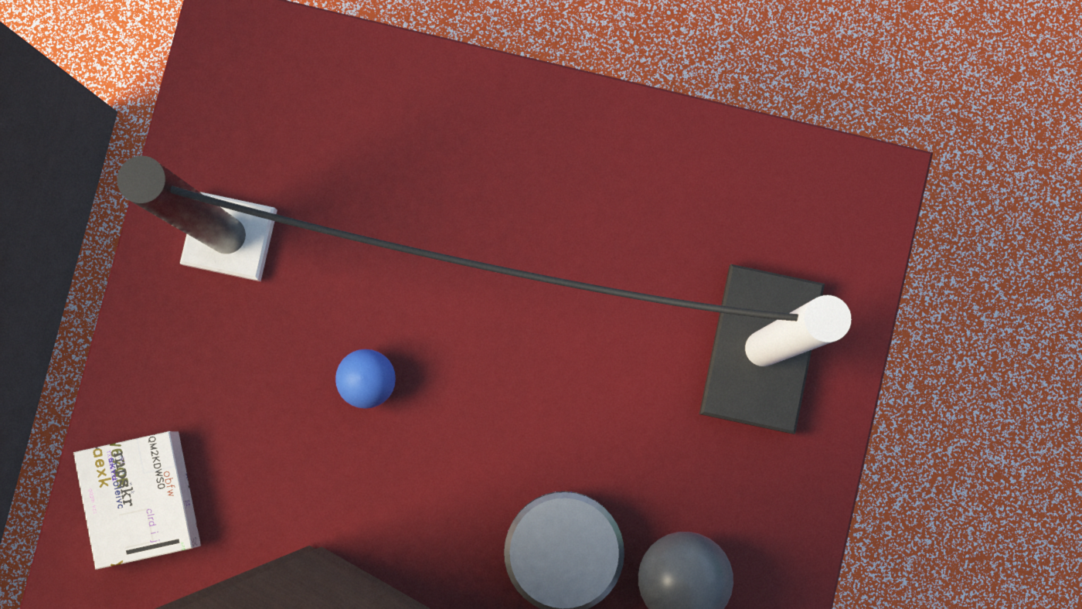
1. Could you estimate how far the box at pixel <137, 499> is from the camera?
It's roughly 109 centimeters from the lens.
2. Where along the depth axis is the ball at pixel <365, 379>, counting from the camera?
108 centimeters, roughly.
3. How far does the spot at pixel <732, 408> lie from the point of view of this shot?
About 111 centimeters.
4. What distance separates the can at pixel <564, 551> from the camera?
108 centimeters from the camera.
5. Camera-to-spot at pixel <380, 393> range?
That's 109 centimeters.
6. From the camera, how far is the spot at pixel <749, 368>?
Close to 111 centimeters.
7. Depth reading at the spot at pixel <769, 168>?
It's roughly 114 centimeters from the lens.
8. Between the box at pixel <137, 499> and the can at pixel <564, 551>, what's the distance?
Roughly 31 centimeters.
